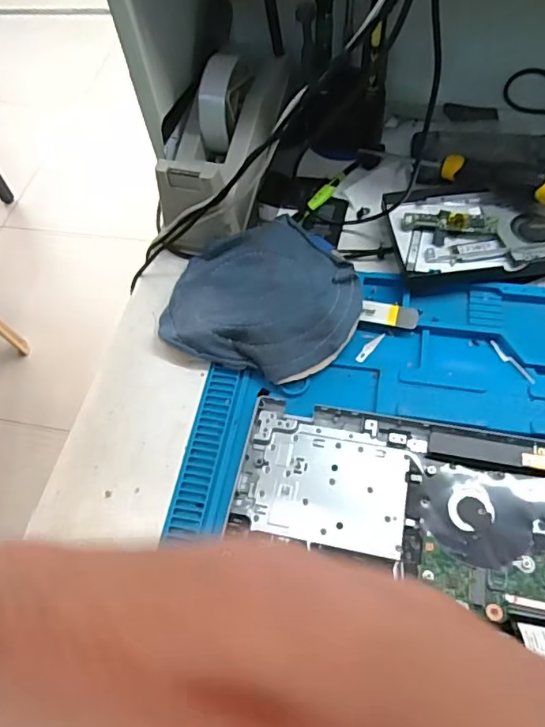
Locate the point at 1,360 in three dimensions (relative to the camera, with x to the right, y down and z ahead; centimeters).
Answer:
(-69.9, -0.7, 138.8)

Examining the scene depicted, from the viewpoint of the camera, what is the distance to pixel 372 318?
0.439 m

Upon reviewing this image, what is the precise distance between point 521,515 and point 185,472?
23.5 cm

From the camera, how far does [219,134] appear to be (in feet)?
1.589

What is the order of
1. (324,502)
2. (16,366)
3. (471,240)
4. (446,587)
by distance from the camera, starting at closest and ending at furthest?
(446,587), (324,502), (471,240), (16,366)

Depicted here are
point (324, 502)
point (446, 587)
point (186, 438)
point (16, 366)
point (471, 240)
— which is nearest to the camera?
point (446, 587)

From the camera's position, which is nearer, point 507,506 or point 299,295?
point 507,506

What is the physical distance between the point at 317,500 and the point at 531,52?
1.616ft

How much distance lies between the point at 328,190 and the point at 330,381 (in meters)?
0.209

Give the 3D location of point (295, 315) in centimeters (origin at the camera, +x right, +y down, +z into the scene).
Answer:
(1.9, -3.9, 44.1)

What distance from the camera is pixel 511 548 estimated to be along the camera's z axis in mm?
346

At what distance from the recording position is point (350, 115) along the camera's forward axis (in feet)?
1.799

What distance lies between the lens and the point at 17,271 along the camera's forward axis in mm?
1552

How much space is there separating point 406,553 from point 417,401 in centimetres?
11.2

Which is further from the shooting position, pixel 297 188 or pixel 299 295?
pixel 297 188

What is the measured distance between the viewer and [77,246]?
1.509 meters

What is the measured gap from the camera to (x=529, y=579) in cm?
33.4

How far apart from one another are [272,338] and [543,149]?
0.352 m

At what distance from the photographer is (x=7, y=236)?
160.3 cm

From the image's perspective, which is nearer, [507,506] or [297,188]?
[507,506]

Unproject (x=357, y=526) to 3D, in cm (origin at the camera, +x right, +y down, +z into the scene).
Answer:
(5.7, 11.0, 36.5)

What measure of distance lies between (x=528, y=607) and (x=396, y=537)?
0.085m

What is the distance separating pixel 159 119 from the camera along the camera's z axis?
1.536 feet
